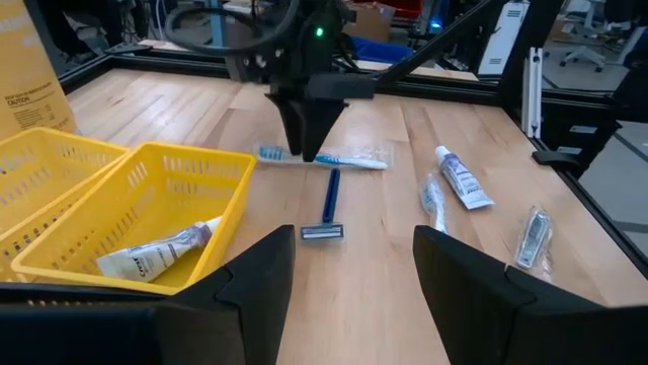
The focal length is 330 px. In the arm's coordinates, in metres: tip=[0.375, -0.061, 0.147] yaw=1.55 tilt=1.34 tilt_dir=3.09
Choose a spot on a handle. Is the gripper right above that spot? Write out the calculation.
Handle: at (334, 181)
Going straight down, the gripper lands: below the image
Gap right in the image: about 0.011 m
Gap up in the image: about 0.230 m
Image right, in the arm's axes = (cos(yaw), sin(yaw)) = (cos(1.55), sin(1.55)) = (0.021, 1.000)
Image up, in the arm's axes = (-sin(yaw), cos(yaw)) = (-1.000, 0.021)
Move = gap right * image right + gap up * image up = 0.011 * (0.021, 1.000) + 0.230 * (-1.000, 0.021) = (-0.230, 0.016) m
Goal = tip + move = (0.375, -0.061) + (-0.230, 0.016) = (0.145, -0.045) m
Length of the move = sqrt((-0.230)^2 + 0.016^2) = 0.231 m
Lined up (within 0.02 m)? 0.231 >= 0.02, so no
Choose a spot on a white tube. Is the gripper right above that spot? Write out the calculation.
White tube: at (462, 180)
Going straight down, the gripper lands: below the image
Gap right in the image: about 0.157 m
Gap up in the image: about 0.235 m
Image right, in the arm's axes = (cos(yaw), sin(yaw)) = (cos(1.55), sin(1.55)) = (0.021, 1.000)
Image up, in the arm's axes = (-sin(yaw), cos(yaw)) = (-1.000, 0.021)
Move = gap right * image right + gap up * image up = 0.157 * (0.021, 1.000) + 0.235 * (-1.000, 0.021) = (-0.232, 0.162) m
Goal = tip + move = (0.375, -0.061) + (-0.232, 0.162) = (0.143, 0.101) m
Length of the move = sqrt((-0.232)^2 + 0.162^2) = 0.283 m
Lined up (within 0.02 m)? 0.283 >= 0.02, so no
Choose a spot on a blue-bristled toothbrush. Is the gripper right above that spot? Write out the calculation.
Blue-bristled toothbrush: at (273, 155)
Going straight down, the gripper lands: below the image
Gap right in the image: about -0.064 m
Gap up in the image: about 0.284 m
Image right, in the arm's axes = (cos(yaw), sin(yaw)) = (cos(1.55), sin(1.55)) = (0.021, 1.000)
Image up, in the arm's axes = (-sin(yaw), cos(yaw)) = (-1.000, 0.021)
Move = gap right * image right + gap up * image up = -0.064 * (0.021, 1.000) + 0.284 * (-1.000, 0.021) = (-0.285, -0.058) m
Goal = tip + move = (0.375, -0.061) + (-0.285, -0.058) = (0.090, -0.119) m
Length of the move = sqrt((-0.285)^2 + (-0.058)^2) = 0.291 m
Lined up (within 0.02 m)? 0.291 >= 0.02, so no
